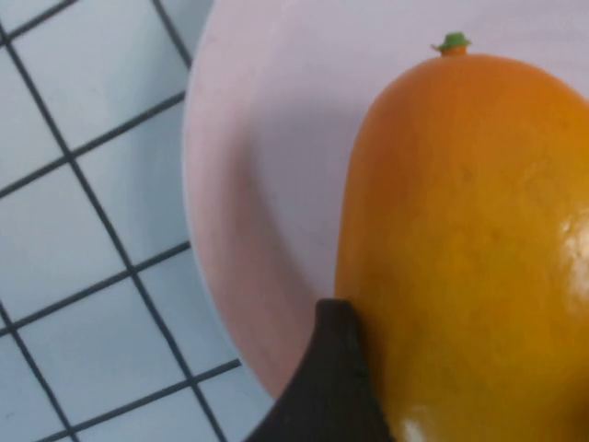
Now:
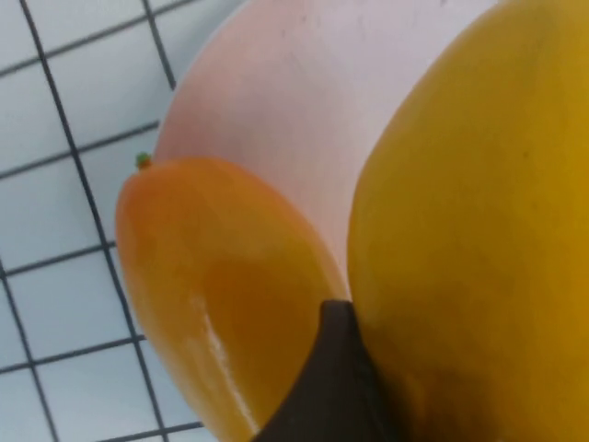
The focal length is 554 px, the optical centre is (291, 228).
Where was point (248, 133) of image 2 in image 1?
[282, 112]
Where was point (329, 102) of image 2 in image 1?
[381, 55]
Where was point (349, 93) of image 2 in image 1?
[406, 39]
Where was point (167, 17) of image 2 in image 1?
out of view
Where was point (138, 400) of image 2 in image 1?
out of view
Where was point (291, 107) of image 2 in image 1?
[333, 69]
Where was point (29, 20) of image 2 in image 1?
out of view
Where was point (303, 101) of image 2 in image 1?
[347, 60]
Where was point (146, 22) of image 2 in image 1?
out of view
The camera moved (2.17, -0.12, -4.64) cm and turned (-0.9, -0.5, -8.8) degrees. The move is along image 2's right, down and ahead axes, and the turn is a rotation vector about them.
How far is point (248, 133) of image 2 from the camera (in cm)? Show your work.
Same point in image 1: (282, 112)
Lens distortion: small
Corrected for the turn = (282, 112) rotated by (0.9, 0.5, 8.8) degrees = (305, 103)
Shift in x = 305 − 248 = 57 px
Pixels from centre = 305 − 291 = 14 px
Depth = (focal length × move right − pixels from centre × move ahead) / shift = (554 × 2.17 − 14 × (-4.64)) / 57 = (1202.18 − (-64.96)) / 57 = 1267.14 / 57 = 22.2 cm
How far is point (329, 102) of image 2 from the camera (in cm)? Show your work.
Same point in image 1: (381, 55)
Lens distortion: small
Corrected for the turn = (381, 55) rotated by (0.9, 0.5, 8.8) degrees = (413, 61)
Shift in x = 413 − 329 = 84 px
Pixels from centre = 413 − 291 = 122 px
Depth = (focal length × move right − pixels from centre × move ahead) / shift = (554 × 2.17 − 122 × (-4.64)) / 84 = (1202.18 − (-566.08)) / 84 = 1768.26 / 84 = 21.1 cm
